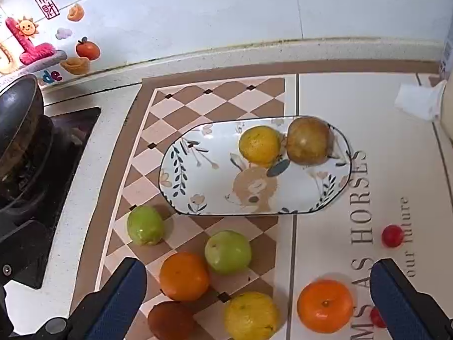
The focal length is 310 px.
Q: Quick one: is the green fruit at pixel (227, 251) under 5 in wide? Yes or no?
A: Yes.
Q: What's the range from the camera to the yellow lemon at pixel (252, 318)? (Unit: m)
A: It's about 0.30 m away.
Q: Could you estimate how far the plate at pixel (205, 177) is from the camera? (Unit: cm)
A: The camera is 46 cm from the plate at pixel (205, 177).
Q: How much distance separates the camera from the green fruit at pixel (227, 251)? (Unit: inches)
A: About 14 in.
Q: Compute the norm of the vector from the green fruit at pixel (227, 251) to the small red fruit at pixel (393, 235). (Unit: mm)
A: I'd say 201 mm.
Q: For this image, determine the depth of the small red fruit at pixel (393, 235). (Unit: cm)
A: 35 cm, roughly.
